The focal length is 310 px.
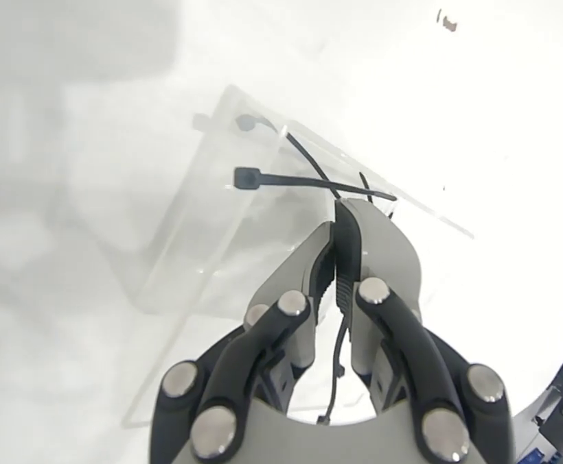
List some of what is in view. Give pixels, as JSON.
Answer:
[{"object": "clear plastic stand", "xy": [191, 235]}, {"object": "black zip tie", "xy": [281, 183]}]

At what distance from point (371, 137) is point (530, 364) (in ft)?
1.390

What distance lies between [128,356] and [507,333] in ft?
1.065

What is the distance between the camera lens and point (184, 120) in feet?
0.327

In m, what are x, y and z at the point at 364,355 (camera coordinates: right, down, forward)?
(0.024, 0.035, 0.085)

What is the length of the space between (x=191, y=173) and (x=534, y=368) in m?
0.497

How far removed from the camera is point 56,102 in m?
0.089

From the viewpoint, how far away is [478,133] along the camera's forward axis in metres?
0.140

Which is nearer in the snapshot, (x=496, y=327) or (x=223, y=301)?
(x=223, y=301)

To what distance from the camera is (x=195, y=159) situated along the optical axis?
0.106 meters

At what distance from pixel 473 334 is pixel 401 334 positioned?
23.8 cm

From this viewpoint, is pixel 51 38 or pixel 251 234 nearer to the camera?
pixel 51 38

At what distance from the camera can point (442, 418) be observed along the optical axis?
5.5 centimetres

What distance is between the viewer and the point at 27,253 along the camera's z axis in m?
0.106

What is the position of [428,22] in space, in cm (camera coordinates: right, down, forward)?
(5.6, -8.1, 10.5)

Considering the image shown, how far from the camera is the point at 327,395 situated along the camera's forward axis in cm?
21.0

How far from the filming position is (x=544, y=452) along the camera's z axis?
143.92 inches

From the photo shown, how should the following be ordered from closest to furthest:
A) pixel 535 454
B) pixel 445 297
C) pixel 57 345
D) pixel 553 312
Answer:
pixel 57 345 → pixel 445 297 → pixel 553 312 → pixel 535 454
